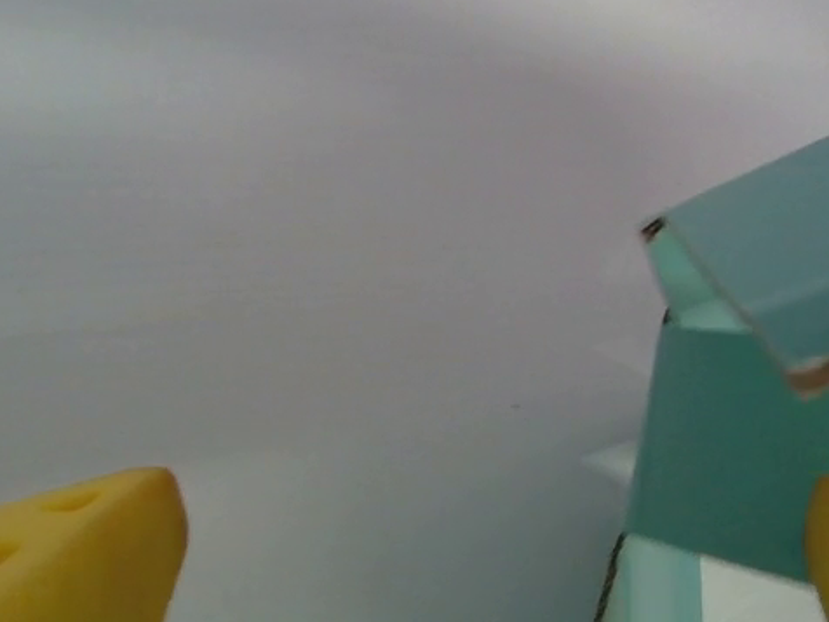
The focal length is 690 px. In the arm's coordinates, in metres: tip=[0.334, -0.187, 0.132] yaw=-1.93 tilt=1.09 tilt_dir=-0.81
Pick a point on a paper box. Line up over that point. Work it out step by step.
Paper box: at (815, 270)
Spot straight below the gripper: (225, 543)
Offset right in the image ≈ 0.015 m
Offset up in the image ≈ 0.025 m
Image right, in the arm's axes = (cos(yaw), sin(yaw)) = (cos(-1.93), sin(-1.93)) = (-0.352, -0.936)
Image up, in the arm's axes = (-sin(yaw), cos(yaw)) = (0.936, -0.352)
Move = offset right × image right + offset up × image up = 0.015 × (-0.352, -0.936) + 0.025 × (0.936, -0.352) = (0.018, -0.023) m
New position = tip + move = (0.334, -0.187) + (0.018, -0.023) = (0.352, -0.210) m
Length of the move = √(0.018² + (-0.023)²) = 0.029 m
Already lined up (within 0.02 m)? 0.029 ≥ 0.02, so no
